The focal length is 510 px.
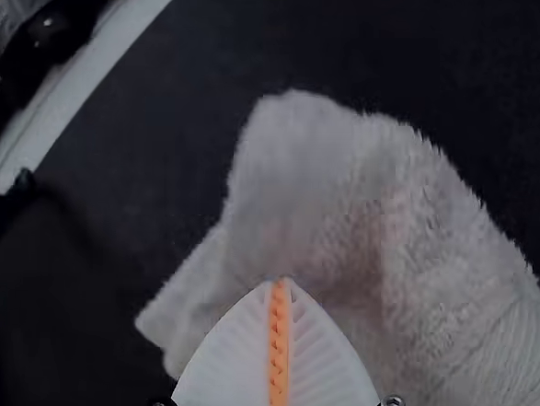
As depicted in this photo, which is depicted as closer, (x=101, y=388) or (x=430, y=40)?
(x=430, y=40)

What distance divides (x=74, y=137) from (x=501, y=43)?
345 millimetres

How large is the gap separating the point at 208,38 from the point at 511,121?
0.214 meters

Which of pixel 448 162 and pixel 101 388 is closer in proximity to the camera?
pixel 448 162

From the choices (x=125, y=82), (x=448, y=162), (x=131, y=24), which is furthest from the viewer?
(x=131, y=24)

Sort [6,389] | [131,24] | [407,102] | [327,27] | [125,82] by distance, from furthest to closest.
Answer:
[131,24] > [125,82] > [6,389] > [327,27] > [407,102]

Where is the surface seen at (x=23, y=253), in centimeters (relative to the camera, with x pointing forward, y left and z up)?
(37.8, 20.6, -4.2)

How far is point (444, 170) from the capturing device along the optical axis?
13.7 cm

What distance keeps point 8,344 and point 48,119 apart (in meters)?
0.292

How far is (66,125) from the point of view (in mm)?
429

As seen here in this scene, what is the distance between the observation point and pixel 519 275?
11.3cm

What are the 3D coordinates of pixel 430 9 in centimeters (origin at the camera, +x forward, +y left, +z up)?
(18.8, -6.6, 8.0)

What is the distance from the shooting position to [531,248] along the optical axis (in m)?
0.125

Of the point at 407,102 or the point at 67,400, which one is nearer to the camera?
the point at 407,102

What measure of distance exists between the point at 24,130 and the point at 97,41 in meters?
0.167

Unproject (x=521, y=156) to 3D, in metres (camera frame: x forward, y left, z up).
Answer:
(0.139, -0.077, 0.014)

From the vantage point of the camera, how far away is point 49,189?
0.391 metres

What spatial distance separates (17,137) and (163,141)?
0.437 meters

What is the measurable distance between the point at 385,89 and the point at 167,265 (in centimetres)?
12.7

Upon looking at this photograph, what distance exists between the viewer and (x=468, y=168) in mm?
148

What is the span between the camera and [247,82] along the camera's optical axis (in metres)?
0.253

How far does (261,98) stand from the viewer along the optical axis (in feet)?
0.786

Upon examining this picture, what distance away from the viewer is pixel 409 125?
0.173 m
